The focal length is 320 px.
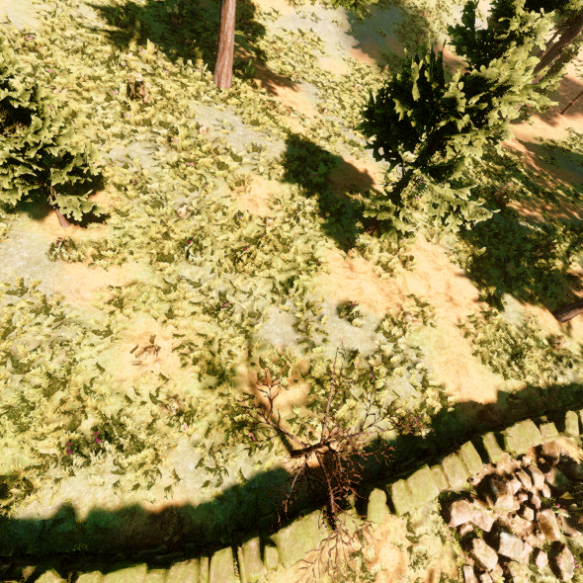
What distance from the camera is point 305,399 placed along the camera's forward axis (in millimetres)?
6456

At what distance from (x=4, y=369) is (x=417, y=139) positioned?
8924 millimetres

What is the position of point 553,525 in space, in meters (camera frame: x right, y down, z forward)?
(4.91, 4.38, 5.78)

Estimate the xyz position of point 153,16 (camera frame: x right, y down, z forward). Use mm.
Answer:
(-5064, -10091, 11887)

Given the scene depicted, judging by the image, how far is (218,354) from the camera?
6537 mm

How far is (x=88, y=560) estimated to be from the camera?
430cm

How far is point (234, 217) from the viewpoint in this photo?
330 inches

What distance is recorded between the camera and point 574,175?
1502 centimetres

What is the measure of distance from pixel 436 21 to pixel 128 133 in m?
22.8

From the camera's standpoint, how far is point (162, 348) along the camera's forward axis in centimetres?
634

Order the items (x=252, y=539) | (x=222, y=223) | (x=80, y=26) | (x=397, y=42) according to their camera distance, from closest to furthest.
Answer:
(x=252, y=539), (x=222, y=223), (x=80, y=26), (x=397, y=42)

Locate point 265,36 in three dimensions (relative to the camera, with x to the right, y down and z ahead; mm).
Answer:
(-1178, -11433, 14446)

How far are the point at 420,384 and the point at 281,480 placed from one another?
3598 millimetres

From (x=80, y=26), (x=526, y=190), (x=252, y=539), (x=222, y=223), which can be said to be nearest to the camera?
(x=252, y=539)

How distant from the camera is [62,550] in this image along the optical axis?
4.57 meters

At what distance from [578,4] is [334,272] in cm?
576

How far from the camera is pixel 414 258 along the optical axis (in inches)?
342

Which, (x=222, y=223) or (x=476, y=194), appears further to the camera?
(x=476, y=194)

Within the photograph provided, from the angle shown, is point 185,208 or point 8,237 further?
point 185,208

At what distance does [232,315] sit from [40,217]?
474 cm

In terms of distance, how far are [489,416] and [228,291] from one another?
6.55 metres

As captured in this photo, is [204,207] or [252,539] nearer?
[252,539]

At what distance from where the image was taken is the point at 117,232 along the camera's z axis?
735cm
